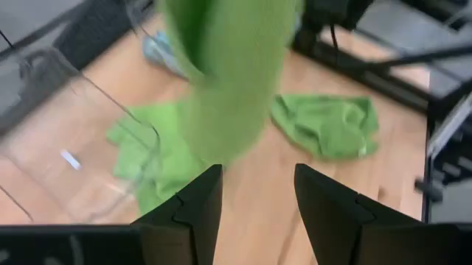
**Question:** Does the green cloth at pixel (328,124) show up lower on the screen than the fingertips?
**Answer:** No.

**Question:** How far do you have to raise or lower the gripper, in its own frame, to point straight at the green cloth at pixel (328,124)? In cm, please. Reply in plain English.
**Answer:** The up/down move of the end effector in its own frame that lines it up with the green cloth at pixel (328,124) is 8.4 centimetres down.

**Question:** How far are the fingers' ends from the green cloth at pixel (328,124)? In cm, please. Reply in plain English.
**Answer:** The green cloth at pixel (328,124) is 39.7 centimetres away.

